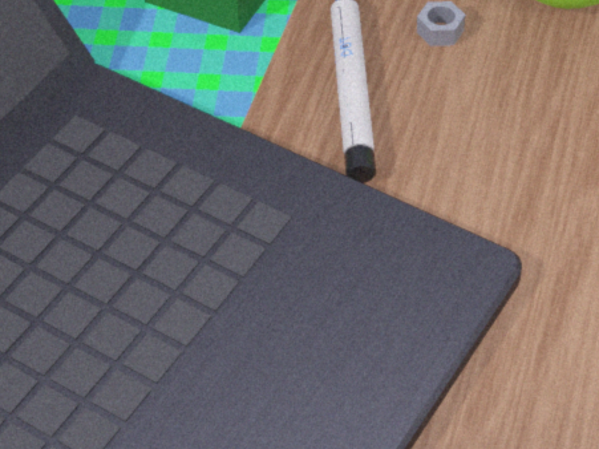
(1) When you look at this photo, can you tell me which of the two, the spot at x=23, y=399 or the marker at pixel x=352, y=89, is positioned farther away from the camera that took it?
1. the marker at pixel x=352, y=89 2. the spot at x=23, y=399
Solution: 1.
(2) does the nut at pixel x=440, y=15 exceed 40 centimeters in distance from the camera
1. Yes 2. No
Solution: 1.
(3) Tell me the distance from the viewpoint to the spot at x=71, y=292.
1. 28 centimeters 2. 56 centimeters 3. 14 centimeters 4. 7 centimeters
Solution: 2.
